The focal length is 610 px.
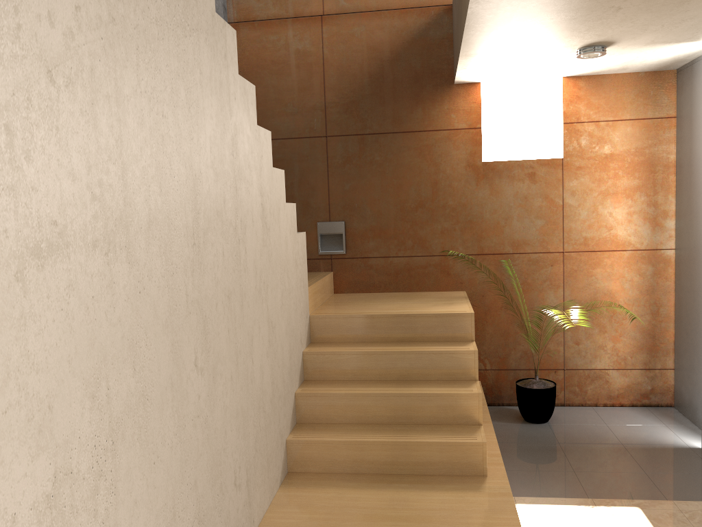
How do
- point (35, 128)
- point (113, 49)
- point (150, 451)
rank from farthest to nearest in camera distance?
point (150, 451), point (113, 49), point (35, 128)

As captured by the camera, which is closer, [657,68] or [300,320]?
[300,320]

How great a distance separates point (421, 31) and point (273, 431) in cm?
322

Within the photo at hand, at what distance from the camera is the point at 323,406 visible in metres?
3.46

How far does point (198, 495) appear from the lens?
6.71ft

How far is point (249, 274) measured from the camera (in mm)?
2673

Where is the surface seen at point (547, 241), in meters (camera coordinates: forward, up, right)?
(4.67, 0.17, 1.51)

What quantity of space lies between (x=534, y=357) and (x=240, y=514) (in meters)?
2.98

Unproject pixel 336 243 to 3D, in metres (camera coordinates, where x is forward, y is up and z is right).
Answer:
(4.91, 0.16, -0.12)

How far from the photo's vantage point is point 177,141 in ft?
6.39

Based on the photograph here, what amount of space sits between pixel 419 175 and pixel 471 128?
1.73 ft

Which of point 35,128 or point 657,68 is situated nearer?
point 35,128

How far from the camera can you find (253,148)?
280cm

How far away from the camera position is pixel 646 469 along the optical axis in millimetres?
3606

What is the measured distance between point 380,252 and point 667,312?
2.22 m

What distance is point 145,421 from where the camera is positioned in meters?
1.69

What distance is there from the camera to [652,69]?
14.5ft

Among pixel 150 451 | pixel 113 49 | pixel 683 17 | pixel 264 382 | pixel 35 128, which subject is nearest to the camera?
pixel 35 128

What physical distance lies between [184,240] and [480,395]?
201 cm

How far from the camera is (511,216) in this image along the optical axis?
15.4ft

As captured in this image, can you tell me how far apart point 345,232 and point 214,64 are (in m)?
2.65

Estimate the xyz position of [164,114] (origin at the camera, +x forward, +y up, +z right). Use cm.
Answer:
(186, 45, -57)

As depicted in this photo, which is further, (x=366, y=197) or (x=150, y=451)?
(x=366, y=197)
